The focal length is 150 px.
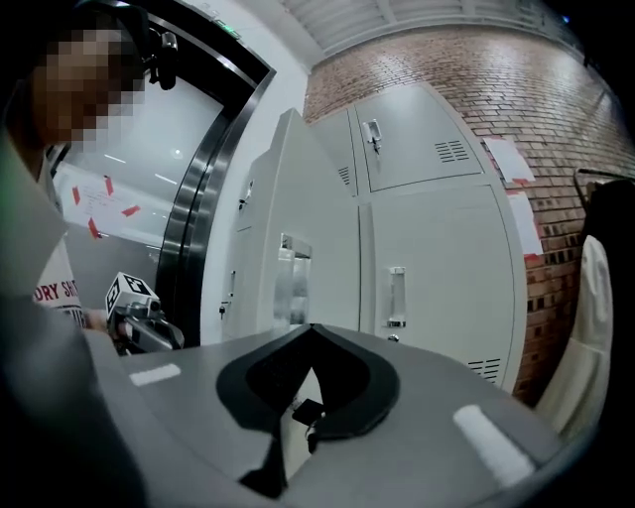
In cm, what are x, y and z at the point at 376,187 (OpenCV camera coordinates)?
(13.9, -15.3, 32.4)

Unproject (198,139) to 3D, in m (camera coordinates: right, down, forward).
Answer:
(-0.753, -0.715, 0.667)

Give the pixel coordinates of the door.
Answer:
(288, 238)

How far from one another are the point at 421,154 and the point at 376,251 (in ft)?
0.861

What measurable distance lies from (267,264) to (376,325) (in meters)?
0.243

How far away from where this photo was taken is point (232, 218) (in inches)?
26.49

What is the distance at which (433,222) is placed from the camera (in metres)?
0.239

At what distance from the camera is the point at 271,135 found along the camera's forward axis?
92.4 centimetres

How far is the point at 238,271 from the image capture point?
554 millimetres

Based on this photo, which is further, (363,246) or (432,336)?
(363,246)

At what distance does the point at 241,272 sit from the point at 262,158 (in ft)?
1.928

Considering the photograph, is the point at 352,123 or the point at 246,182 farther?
the point at 246,182

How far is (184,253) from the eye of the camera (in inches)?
20.88

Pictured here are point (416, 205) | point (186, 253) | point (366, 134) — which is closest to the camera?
point (416, 205)

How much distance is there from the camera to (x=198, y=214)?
0.527 m

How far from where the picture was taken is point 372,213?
1.007 feet

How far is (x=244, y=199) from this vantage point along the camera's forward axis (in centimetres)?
66.5

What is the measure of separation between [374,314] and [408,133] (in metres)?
0.453
